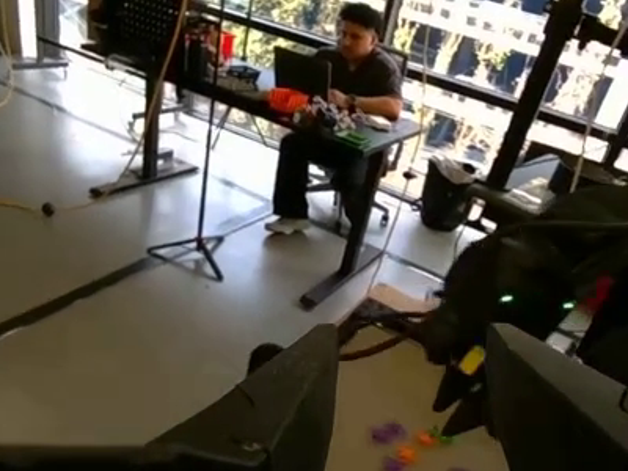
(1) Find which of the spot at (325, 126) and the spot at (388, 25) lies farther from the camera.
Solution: Farther: the spot at (388, 25)
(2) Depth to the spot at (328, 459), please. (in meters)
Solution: I'd estimate 0.55 metres.
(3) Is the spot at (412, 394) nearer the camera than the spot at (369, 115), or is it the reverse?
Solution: That's the spot at (412, 394).
